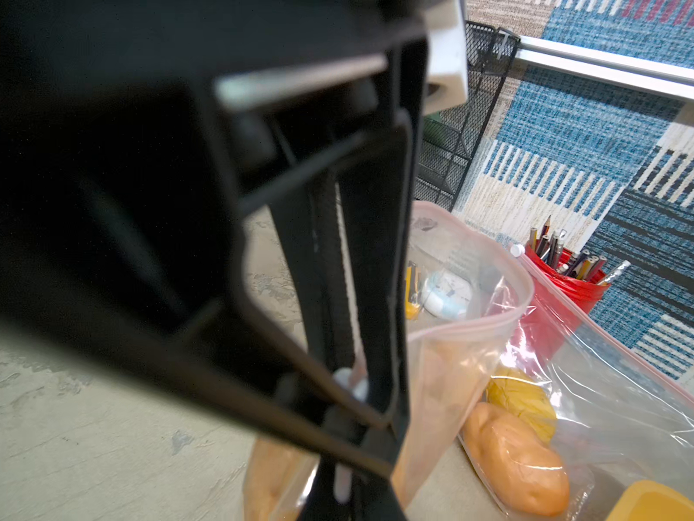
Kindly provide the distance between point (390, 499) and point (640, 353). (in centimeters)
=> Around 66.6cm, point to point.
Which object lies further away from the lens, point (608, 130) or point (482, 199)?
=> Farther: point (482, 199)
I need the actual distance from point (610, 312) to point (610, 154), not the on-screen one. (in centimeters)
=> Close to 25.0cm.
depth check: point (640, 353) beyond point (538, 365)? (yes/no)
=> Yes
